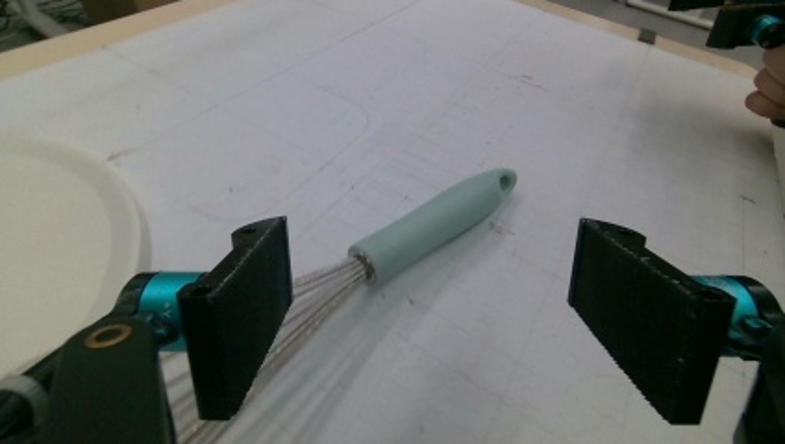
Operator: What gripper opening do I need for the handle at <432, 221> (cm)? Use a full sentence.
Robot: Width-wise, the handle at <432, 221> comes in at 2.3 centimeters.
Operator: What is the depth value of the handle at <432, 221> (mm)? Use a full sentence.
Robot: The handle at <432, 221> sits 210 millimeters from the camera.
